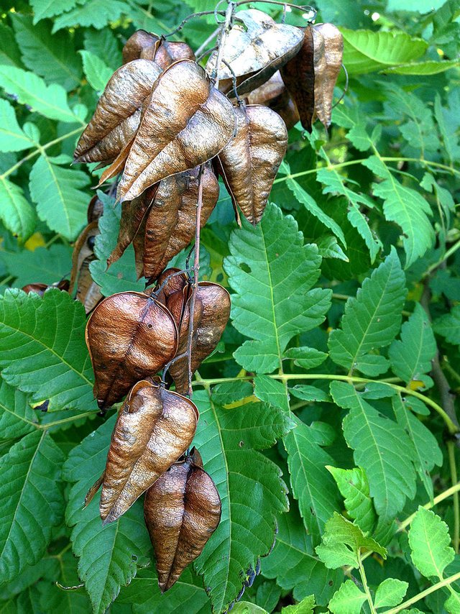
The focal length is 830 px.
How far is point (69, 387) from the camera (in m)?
0.32
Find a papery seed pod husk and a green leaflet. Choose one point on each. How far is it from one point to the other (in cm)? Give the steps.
Papery seed pod husk: at (181, 517), depth ~ 27.3 cm
Green leaflet: at (272, 287), depth ~ 34.3 cm
Offset across the image ~ 8.4 cm
Depth offset = 34.3 - 27.3 = 7.0 cm
Total distance = sqrt(offset across the image**2 + depth offset**2) = sqrt(8.4**2 + 7.0**2) = 10.9 cm
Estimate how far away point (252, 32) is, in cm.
29.8
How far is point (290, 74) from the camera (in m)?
0.33
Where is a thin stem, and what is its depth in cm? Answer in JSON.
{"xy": [195, 280], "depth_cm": 27.9}
